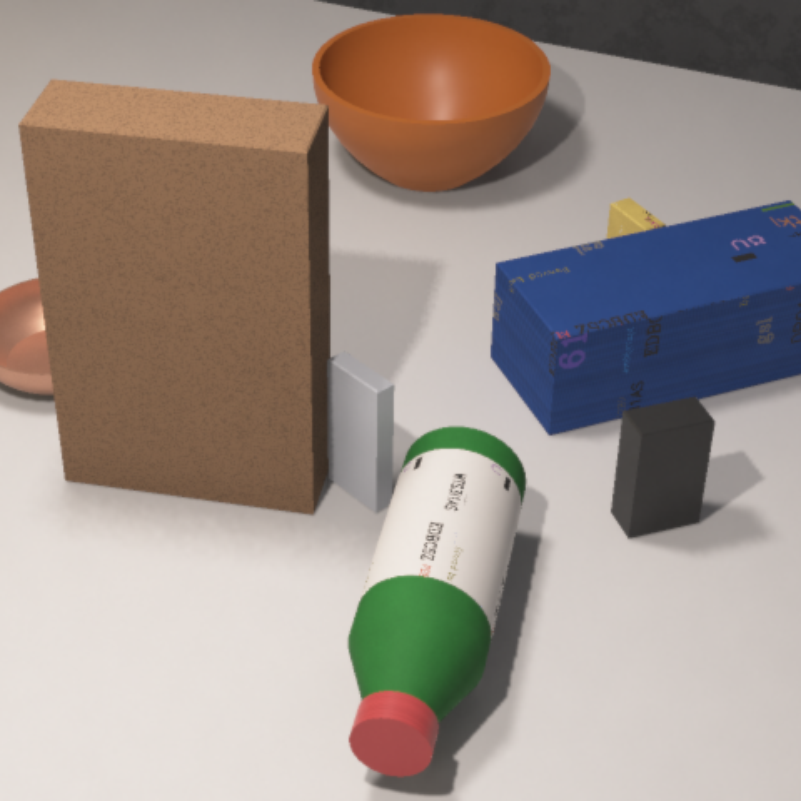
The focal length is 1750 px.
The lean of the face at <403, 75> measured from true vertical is 30°.
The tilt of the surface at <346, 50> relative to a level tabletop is 81°.
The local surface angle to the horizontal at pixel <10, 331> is 39°.
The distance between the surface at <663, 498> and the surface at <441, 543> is 0.12 meters.
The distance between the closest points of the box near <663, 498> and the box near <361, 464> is 0.09 meters.
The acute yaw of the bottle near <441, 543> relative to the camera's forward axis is 11°.
